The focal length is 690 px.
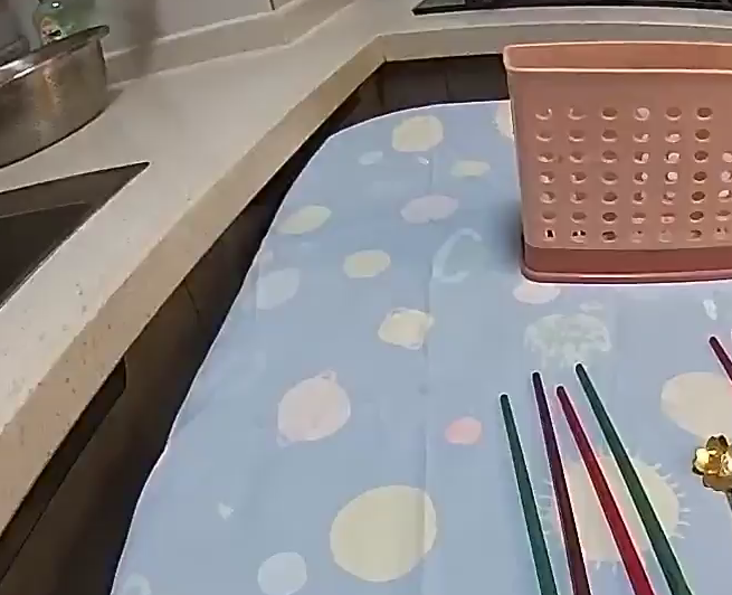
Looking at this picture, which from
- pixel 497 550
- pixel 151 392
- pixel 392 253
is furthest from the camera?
pixel 392 253

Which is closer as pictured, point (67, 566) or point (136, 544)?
point (136, 544)

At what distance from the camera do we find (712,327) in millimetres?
378

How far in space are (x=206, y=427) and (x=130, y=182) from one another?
0.993 feet

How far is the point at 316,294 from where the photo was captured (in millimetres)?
481

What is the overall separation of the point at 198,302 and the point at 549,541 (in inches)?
13.88

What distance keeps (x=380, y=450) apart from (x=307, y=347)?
0.104 metres

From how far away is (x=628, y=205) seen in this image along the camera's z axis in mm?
402

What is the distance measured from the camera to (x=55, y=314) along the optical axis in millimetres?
428

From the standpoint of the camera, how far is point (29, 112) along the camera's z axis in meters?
0.792

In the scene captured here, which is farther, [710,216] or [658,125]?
[710,216]

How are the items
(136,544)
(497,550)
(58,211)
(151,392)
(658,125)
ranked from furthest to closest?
(58,211) > (151,392) > (658,125) > (136,544) > (497,550)

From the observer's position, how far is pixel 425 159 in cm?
63.6

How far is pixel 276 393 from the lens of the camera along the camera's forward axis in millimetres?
404

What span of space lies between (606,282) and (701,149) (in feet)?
0.359

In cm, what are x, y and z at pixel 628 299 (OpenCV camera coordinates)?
(16.5, -0.3, 41.4)

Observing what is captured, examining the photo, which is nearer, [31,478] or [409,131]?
[31,478]

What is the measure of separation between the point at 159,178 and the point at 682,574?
0.512m

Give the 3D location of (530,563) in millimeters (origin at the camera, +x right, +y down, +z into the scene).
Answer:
(71, 114, 277)

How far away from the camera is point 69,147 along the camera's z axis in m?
0.785

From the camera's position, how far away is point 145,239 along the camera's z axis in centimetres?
48.6

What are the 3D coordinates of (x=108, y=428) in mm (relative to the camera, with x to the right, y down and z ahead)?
(-169, 80, 421)

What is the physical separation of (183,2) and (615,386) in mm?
861
